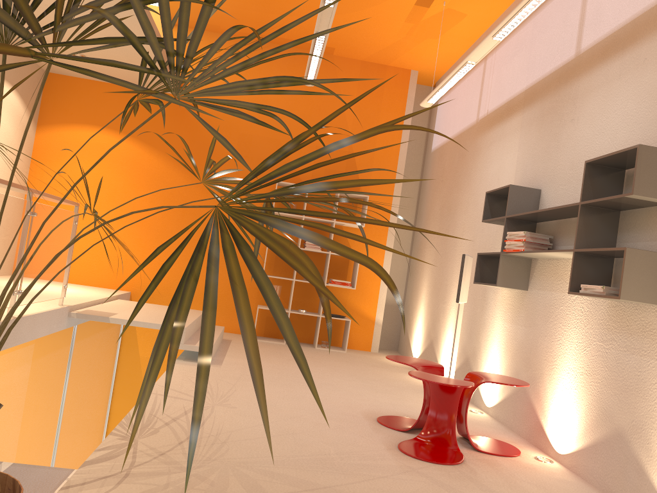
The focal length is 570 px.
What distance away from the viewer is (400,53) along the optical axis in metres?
7.25

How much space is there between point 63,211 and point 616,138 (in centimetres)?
406

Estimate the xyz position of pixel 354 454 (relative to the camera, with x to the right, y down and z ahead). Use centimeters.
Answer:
(14, 115, 316)

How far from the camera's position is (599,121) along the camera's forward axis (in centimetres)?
372

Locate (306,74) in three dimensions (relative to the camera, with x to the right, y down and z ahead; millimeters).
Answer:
(-213, -1653, 5479)

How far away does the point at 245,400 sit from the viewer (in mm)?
4004

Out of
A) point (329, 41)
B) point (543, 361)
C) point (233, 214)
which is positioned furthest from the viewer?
point (329, 41)

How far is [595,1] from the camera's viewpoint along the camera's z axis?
13.2 feet

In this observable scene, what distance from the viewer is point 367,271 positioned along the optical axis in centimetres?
760

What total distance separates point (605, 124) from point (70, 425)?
17.8 ft

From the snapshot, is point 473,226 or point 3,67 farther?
point 473,226

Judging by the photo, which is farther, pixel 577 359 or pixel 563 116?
pixel 563 116

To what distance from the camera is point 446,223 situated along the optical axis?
6.63 meters

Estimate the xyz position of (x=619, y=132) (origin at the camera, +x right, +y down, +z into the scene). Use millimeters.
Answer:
(1782, -697, 3484)

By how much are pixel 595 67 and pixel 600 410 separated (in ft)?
7.41

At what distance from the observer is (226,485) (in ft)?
8.10

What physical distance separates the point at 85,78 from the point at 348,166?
3557mm

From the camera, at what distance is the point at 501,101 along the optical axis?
5497 mm

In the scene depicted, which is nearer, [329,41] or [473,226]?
[473,226]

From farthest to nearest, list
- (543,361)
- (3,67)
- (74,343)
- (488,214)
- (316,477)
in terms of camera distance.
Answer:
(74,343) > (488,214) > (543,361) > (316,477) > (3,67)

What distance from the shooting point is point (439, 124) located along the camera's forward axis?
756 cm

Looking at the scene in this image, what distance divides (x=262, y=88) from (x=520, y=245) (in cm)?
275

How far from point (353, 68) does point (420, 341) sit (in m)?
3.70
